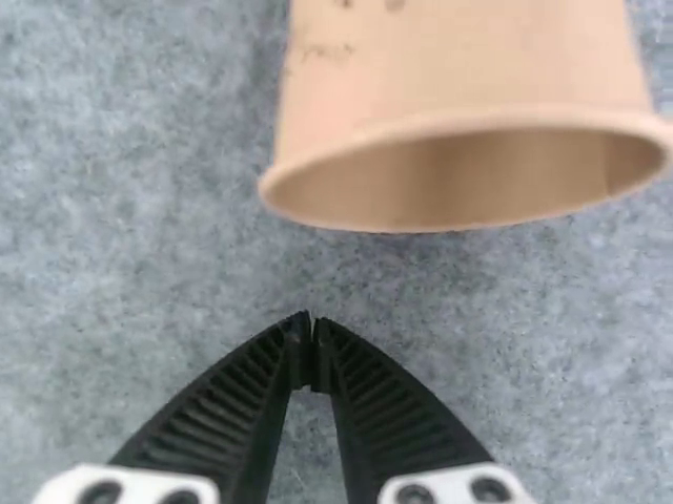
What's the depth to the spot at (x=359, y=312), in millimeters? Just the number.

130

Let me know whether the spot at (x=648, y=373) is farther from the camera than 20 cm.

No.

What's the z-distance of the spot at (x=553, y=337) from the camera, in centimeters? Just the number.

13.5

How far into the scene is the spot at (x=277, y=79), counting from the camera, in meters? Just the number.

0.130

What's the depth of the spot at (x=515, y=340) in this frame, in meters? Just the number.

0.134

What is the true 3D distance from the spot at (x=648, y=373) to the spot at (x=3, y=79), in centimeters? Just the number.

19.5

